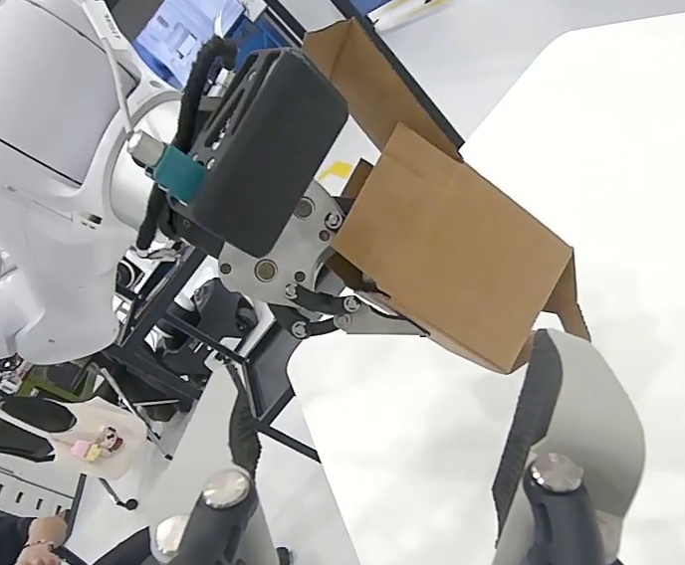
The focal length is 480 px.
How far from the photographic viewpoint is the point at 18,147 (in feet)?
0.876

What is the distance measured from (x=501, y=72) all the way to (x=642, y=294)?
184.6 centimetres

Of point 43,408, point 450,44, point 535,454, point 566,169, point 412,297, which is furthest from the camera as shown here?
point 450,44

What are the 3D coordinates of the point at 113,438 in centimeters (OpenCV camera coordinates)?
(-90.3, 61.5, 192.5)

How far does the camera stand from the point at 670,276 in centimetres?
31.5

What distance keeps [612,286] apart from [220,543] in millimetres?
354

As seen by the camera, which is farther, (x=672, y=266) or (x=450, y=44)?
(x=450, y=44)

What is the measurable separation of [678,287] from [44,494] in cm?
292.9

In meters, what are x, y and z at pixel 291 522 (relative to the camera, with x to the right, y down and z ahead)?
(-0.154, 0.675, 1.311)

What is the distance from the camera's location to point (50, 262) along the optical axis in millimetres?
328

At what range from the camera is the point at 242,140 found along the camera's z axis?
16.7 centimetres

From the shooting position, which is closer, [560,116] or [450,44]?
[560,116]

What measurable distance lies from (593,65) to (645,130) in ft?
0.532

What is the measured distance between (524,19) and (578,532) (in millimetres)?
2402

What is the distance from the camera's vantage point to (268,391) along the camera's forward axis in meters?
1.093

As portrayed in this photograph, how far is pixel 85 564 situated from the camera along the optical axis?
1122 mm

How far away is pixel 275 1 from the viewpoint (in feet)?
3.660

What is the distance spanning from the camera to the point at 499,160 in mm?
567

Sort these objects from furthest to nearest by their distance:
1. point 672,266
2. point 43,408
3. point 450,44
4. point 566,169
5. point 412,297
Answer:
point 450,44
point 43,408
point 566,169
point 672,266
point 412,297

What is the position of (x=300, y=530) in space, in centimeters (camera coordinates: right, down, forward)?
(-12.5, 67.4, 126.4)

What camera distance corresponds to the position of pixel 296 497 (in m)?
1.364

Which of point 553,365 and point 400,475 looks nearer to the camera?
point 553,365

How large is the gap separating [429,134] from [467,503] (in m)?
0.257
